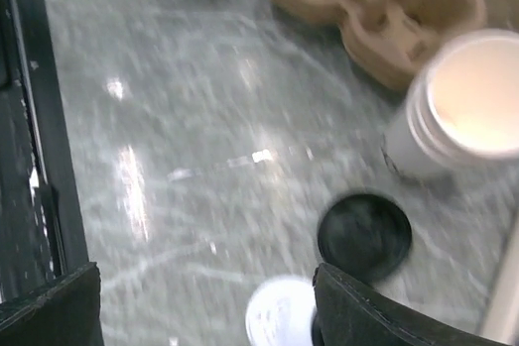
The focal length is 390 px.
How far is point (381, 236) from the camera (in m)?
0.393
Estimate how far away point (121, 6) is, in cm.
44.8
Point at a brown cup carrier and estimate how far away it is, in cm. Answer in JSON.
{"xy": [395, 28], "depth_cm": 39.5}
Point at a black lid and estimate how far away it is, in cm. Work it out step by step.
Position in the image: (364, 233)
Opposite edges: (326, 213), (404, 257)
Apparent size = sqrt((404 - 326)^2 + (257 - 213)^2) = 90 px
Real size: about 8.6 cm
Distance = focal length * real size / apparent size = 390 * 8.6 / 90 = 37.3 cm
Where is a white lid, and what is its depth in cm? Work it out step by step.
Position in the image: (280, 310)
Opposite edges: (246, 326), (311, 323)
Apparent size = sqrt((311 - 246)^2 + (326 - 323)^2) = 65 px
Real size: about 6.2 cm
Distance = focal length * real size / apparent size = 390 * 6.2 / 65 = 37.2 cm
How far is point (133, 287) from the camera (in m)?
0.413
